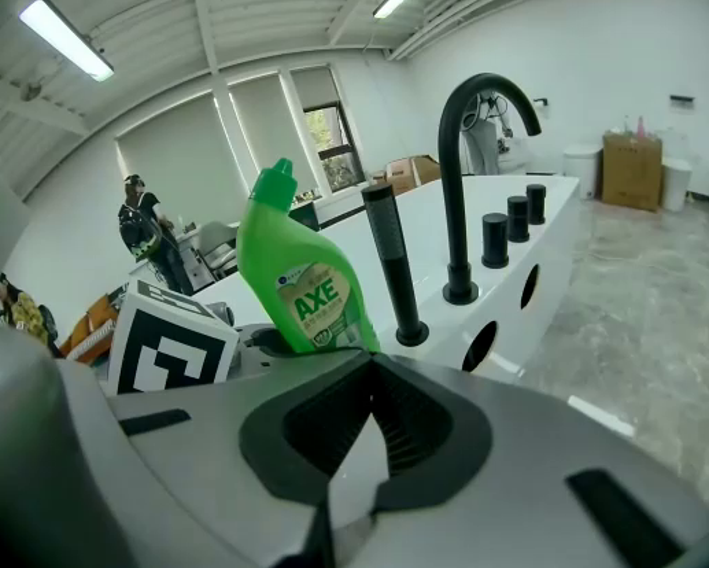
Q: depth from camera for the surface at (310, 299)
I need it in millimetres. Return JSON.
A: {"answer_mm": 163}
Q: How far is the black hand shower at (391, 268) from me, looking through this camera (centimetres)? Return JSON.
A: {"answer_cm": 19.3}
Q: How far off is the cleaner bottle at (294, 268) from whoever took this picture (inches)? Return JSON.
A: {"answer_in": 5.8}
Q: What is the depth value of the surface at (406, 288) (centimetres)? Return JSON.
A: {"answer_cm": 20.8}
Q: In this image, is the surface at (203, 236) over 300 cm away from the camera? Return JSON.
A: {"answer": false}
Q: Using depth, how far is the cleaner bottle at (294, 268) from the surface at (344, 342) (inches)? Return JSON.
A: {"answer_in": 3.5}
